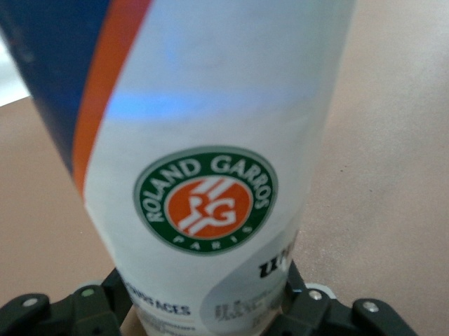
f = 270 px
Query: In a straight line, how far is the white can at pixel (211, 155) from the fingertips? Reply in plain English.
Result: I estimate 4.9 inches.
